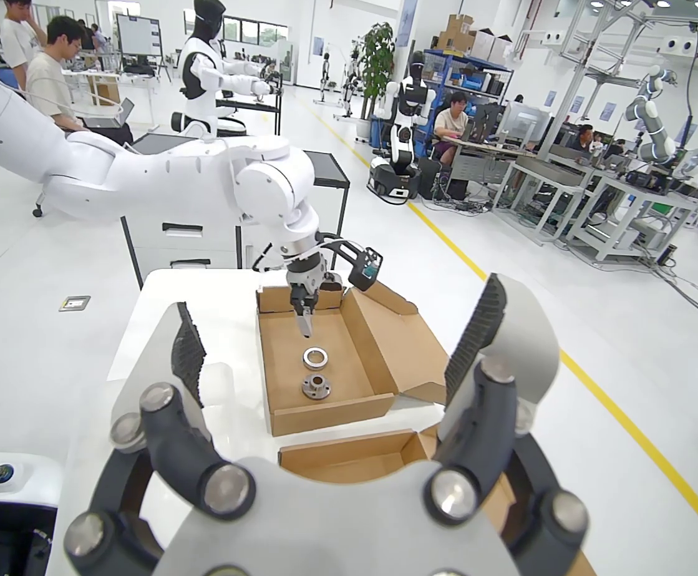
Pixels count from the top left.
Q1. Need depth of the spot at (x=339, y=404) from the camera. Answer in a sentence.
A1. Measured from the camera, the spot at (x=339, y=404) is 485 millimetres away.

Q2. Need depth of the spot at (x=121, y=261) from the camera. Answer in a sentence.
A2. Measured from the camera, the spot at (x=121, y=261) is 1967 millimetres away.

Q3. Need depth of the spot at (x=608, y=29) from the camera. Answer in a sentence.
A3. Measured from the camera, the spot at (x=608, y=29) is 3346 millimetres away.

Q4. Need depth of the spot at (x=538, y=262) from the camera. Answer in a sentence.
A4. Measured from the camera, the spot at (x=538, y=262) is 3009 millimetres away.

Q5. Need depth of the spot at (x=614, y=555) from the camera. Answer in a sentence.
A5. Measured from the camera, the spot at (x=614, y=555) is 1028 millimetres away.

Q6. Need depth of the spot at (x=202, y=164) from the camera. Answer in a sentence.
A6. Measured from the camera, the spot at (x=202, y=164) is 343 millimetres away.

